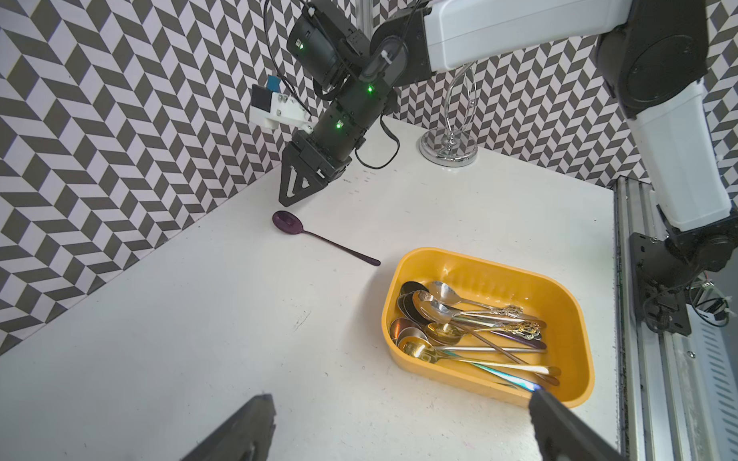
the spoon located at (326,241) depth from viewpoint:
48.1 centimeters.
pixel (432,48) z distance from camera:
30.2 centimeters.
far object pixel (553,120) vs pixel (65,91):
Pixel (553,120).
